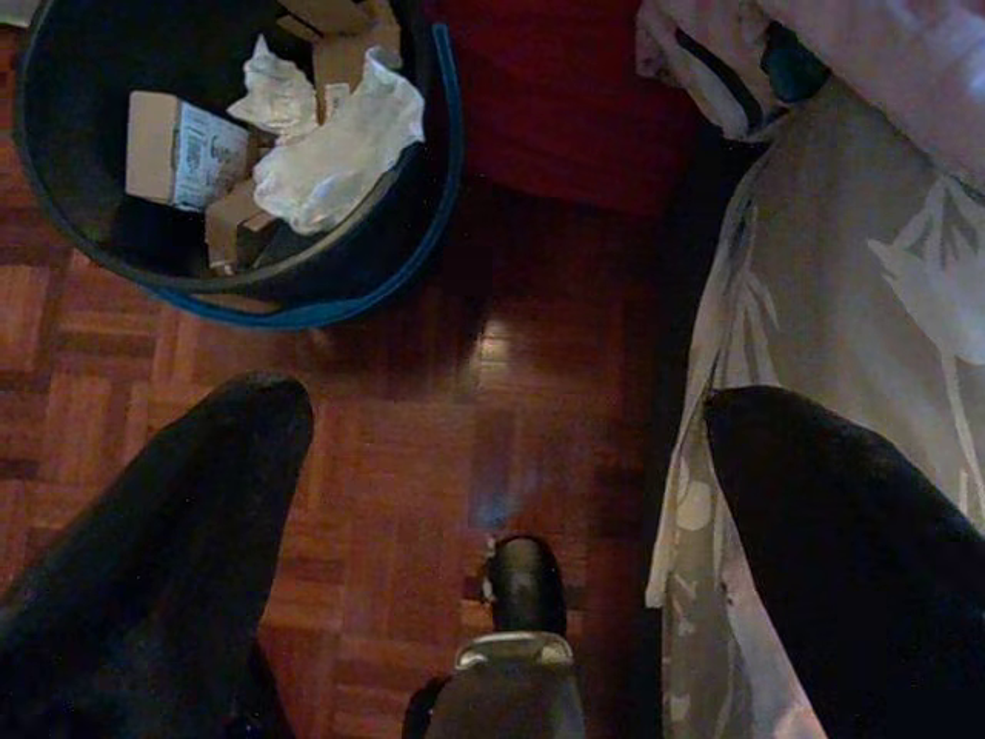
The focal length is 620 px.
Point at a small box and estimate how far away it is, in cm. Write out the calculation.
Pixel: (186, 153)
Edge pixels: (129, 147), (247, 159)
Apparent span = sqrt((247 - 129)^2 + (159 - 147)^2) = 119 px
Physical span: about 10.8 cm
Distance = focal length * physical span / apparent span = 620 * 10.8 / 119 = 56.3 cm
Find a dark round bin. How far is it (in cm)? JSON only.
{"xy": [94, 50], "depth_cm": 47.3}
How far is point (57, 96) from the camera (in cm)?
45.5
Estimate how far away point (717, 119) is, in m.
0.405
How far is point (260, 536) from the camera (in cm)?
8.2
